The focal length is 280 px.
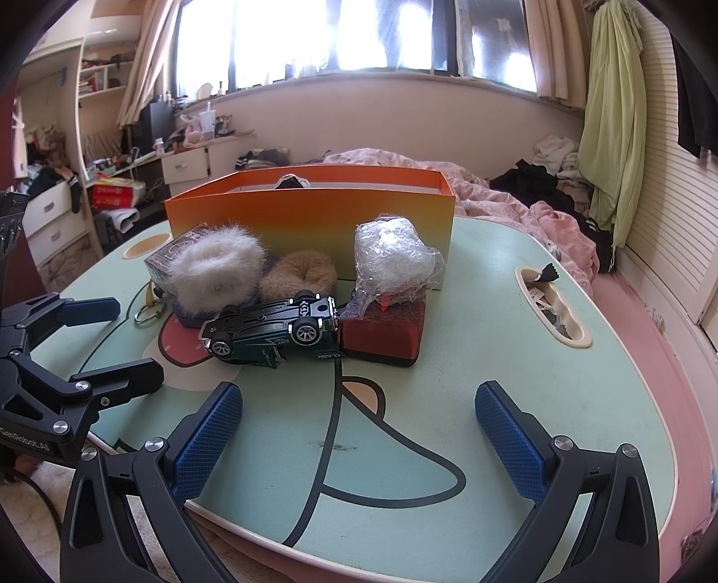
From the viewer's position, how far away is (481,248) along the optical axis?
0.849 feet

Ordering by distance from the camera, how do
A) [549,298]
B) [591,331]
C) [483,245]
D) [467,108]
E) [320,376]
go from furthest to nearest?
[467,108]
[483,245]
[549,298]
[591,331]
[320,376]

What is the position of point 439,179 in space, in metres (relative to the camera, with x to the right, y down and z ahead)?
(0.083, -0.131, 0.256)

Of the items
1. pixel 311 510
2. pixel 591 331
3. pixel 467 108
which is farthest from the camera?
pixel 467 108

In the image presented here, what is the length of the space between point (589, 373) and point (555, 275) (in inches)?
4.37

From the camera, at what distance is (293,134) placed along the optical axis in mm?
1303

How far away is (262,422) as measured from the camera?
0.357 feet

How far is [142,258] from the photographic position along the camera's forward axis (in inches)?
10.18

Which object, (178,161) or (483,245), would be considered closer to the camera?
(483,245)

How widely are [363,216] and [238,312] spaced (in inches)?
3.79

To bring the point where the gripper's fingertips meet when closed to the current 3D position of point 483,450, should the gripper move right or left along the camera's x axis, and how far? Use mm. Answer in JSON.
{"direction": "right", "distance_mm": 51}

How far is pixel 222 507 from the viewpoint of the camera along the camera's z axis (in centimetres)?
7.4

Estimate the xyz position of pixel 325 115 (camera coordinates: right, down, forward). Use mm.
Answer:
(-176, -1006, 1206)

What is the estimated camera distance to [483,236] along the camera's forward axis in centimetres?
28.5

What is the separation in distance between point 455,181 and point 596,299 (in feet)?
1.712

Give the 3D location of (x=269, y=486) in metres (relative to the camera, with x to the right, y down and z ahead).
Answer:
(-0.033, 0.068, 0.085)

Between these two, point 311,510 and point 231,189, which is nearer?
point 311,510

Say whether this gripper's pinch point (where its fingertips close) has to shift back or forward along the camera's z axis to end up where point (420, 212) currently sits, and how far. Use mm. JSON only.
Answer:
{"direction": "forward", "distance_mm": 34}

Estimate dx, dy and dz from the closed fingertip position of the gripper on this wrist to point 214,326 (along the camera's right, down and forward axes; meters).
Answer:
(-0.076, -0.026, 0.001)

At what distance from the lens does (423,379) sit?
12.9 centimetres

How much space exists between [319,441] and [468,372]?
3.16 inches

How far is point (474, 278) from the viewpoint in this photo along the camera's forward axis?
208mm

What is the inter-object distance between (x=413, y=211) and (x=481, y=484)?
15.2 centimetres

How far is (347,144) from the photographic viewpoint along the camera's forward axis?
4.183ft

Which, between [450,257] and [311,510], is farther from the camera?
[450,257]

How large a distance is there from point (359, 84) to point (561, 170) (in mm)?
1063

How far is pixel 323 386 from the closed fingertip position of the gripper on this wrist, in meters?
0.018
